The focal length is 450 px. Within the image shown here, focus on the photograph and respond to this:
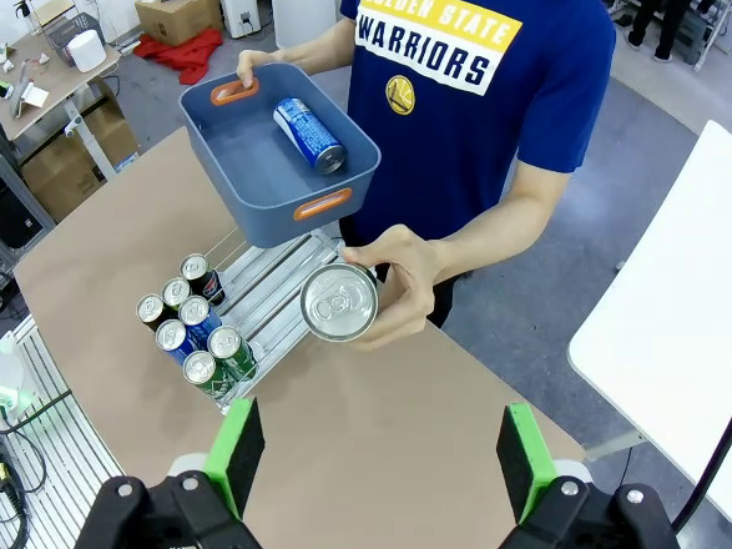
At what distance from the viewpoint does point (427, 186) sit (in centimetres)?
76.0

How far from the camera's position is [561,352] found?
169.6 centimetres

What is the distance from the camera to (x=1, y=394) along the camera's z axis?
2.589 ft

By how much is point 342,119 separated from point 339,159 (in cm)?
6.1

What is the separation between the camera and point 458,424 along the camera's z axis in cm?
71.7

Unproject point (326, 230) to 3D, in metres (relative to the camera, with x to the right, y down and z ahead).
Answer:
(-0.081, -0.090, 0.903)

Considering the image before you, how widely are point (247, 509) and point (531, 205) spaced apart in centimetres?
65.2

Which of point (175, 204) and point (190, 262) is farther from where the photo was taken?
point (175, 204)

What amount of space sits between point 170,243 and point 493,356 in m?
1.28

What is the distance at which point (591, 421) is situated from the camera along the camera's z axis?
155.4 cm

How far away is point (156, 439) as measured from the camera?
0.70m

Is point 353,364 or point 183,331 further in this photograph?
point 353,364

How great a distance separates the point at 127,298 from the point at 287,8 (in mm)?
2136

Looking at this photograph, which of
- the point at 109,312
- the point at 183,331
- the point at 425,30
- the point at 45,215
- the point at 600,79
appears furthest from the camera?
the point at 45,215

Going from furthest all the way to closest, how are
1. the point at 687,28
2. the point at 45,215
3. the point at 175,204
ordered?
the point at 687,28, the point at 45,215, the point at 175,204

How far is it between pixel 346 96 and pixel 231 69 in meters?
0.81

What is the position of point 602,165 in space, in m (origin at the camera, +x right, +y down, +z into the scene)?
(1.299, -0.610, 2.188)

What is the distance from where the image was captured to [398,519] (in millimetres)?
642

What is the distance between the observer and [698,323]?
803 millimetres

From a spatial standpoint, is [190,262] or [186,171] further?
[186,171]

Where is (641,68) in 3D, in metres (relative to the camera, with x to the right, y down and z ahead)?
(2.097, -1.603, 2.727)

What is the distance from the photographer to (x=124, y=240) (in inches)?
35.81

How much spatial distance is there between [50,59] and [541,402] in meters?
2.70
